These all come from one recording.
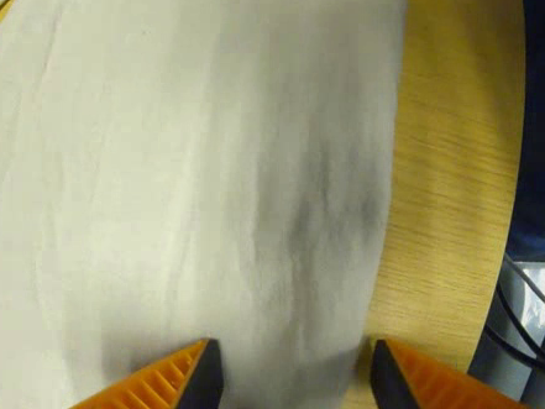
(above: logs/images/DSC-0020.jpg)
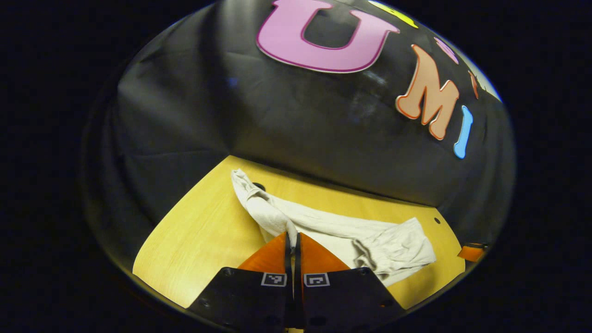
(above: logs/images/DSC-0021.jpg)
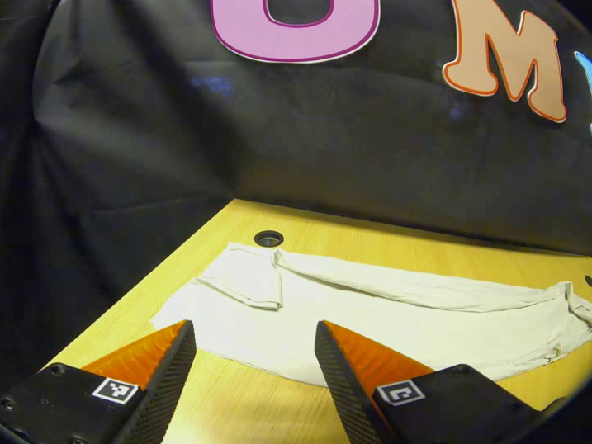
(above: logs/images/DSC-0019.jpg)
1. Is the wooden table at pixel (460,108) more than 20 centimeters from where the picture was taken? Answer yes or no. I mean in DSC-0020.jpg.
No
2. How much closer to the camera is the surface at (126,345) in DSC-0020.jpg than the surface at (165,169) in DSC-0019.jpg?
31.8 centimeters
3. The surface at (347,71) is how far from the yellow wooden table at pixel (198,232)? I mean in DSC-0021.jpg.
47.5 centimeters
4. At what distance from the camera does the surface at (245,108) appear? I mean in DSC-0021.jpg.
31.3 centimeters
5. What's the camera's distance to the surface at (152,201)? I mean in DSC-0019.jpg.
48.8 centimeters
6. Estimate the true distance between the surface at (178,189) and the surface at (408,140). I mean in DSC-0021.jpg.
73.5 centimeters
